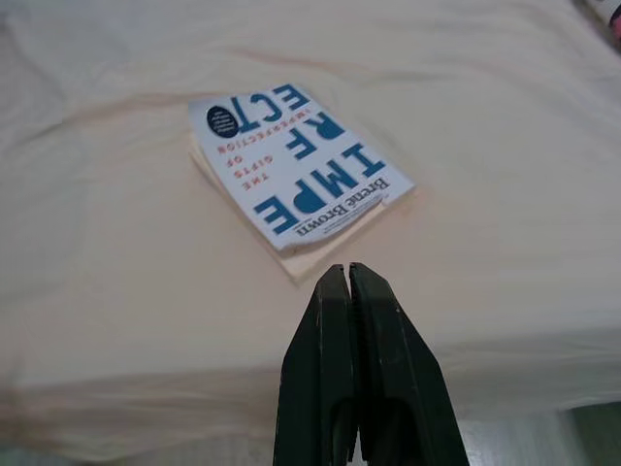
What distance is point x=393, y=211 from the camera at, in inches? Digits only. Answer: 14.2
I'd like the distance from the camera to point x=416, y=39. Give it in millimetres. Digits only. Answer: 472
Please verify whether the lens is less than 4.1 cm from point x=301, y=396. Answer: nope
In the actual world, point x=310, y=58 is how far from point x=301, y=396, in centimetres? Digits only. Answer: 48.0
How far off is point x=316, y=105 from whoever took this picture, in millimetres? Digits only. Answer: 425
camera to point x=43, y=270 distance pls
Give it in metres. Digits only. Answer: 0.399
